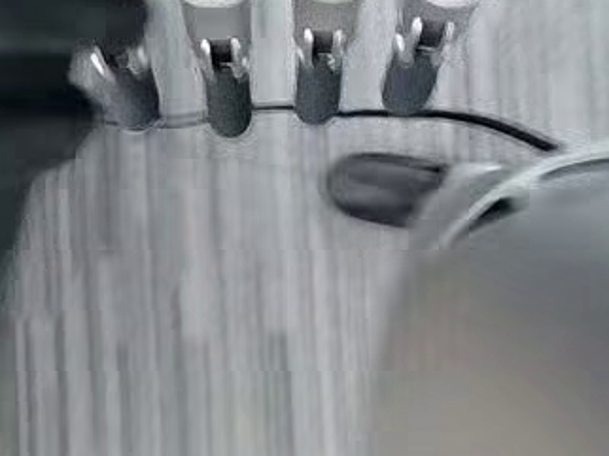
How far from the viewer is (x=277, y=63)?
0.674 meters

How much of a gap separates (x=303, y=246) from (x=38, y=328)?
359 millimetres

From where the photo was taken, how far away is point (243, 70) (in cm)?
15.2

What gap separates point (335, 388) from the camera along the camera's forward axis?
2.085 feet

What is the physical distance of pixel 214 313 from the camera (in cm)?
66.9

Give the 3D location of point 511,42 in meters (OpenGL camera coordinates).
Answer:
(0.194, 0.178, -0.631)

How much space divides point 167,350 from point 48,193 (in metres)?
0.259

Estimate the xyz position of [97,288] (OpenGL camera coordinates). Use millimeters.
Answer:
(-256, -75, -704)

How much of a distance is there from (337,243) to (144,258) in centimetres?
22.9

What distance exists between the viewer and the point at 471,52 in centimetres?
63.6

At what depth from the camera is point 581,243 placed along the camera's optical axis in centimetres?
16.1

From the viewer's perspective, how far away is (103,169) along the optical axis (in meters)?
0.713

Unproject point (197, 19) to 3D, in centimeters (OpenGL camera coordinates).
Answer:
(-2.4, 4.6, -13.1)

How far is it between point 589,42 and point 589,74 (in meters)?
0.030

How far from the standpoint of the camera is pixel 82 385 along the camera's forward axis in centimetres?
69.7

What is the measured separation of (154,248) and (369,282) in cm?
25.2

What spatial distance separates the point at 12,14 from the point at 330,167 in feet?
2.006

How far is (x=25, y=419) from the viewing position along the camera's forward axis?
0.711 m
